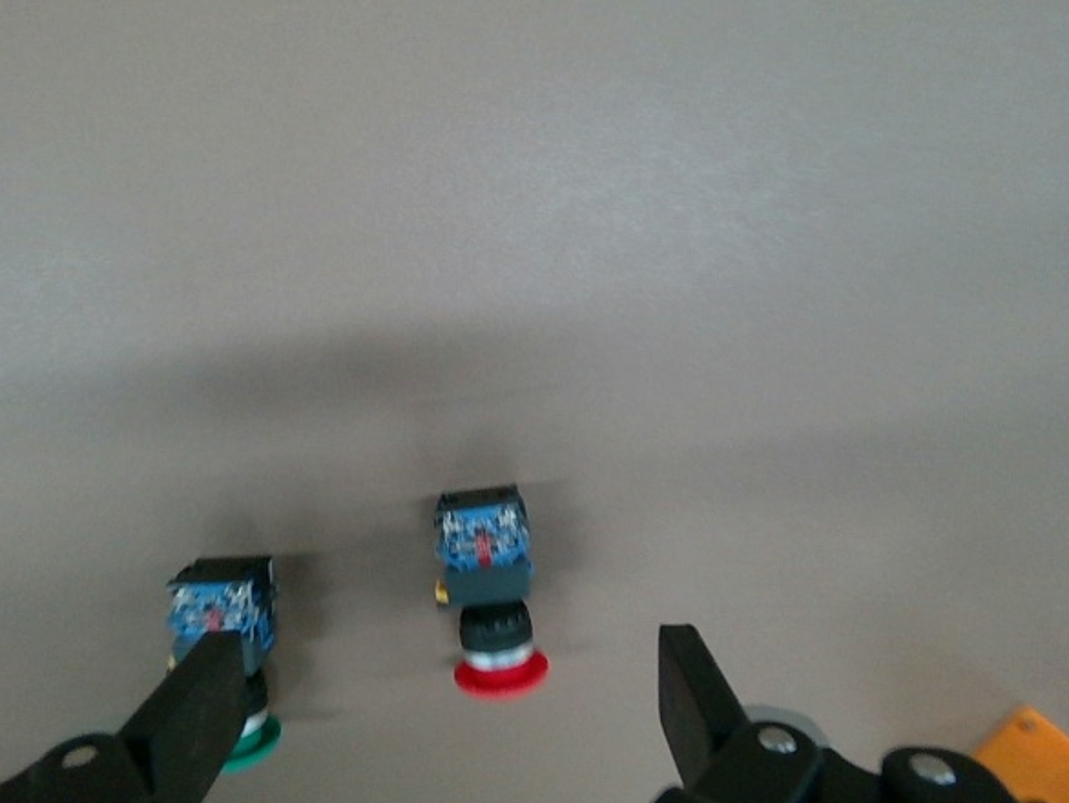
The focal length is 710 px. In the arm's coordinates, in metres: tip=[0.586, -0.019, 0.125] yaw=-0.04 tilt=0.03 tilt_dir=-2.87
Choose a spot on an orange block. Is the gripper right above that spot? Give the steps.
Orange block: pixel (1031, 754)
Where the gripper would land: (476, 496)
Gap right in the picture ≈ 0.230 m
Gap up in the picture ≈ -0.112 m
Picture right, in the arm's axes = (cos(yaw), sin(yaw)) = (cos(-0.04), sin(-0.04)) = (0.999, -0.040)
Picture up, in the arm's axes = (-sin(yaw), cos(yaw)) = (0.040, 0.999)
Move = gap right · picture right + gap up · picture up = 0.230 · (0.999, -0.040) + (-0.112) · (0.040, 0.999) = (0.225, -0.121) m
Goal = tip + move = (0.586, -0.019) + (0.225, -0.121) = (0.811, -0.140) m
Distance to move = √(0.225² + (-0.121)²) = 0.255 m
Lined up (within 0.02 m)? 0.255 ≥ 0.02, so no
